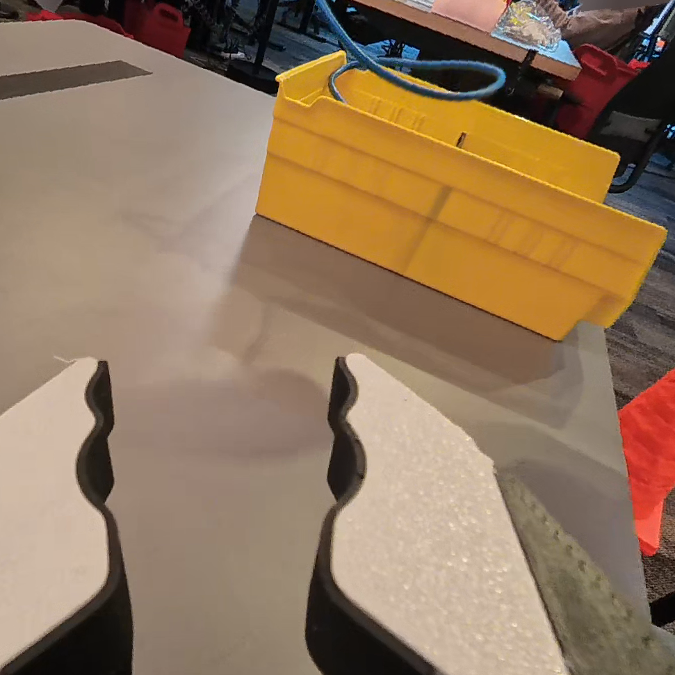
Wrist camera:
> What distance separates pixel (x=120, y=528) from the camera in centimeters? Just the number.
20.0
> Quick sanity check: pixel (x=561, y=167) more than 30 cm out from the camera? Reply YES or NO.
YES
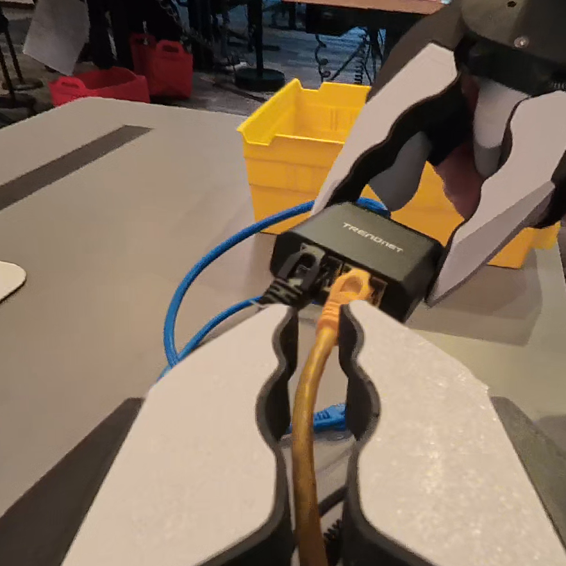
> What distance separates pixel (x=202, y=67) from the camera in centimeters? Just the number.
443.8
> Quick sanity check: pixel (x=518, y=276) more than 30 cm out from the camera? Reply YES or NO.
YES
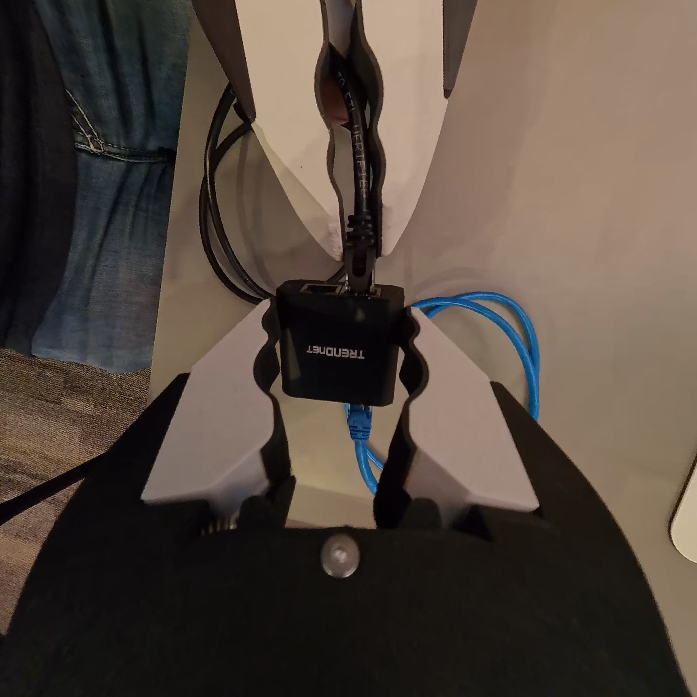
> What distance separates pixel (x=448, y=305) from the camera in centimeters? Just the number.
24.7
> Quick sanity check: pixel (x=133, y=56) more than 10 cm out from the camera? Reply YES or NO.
YES
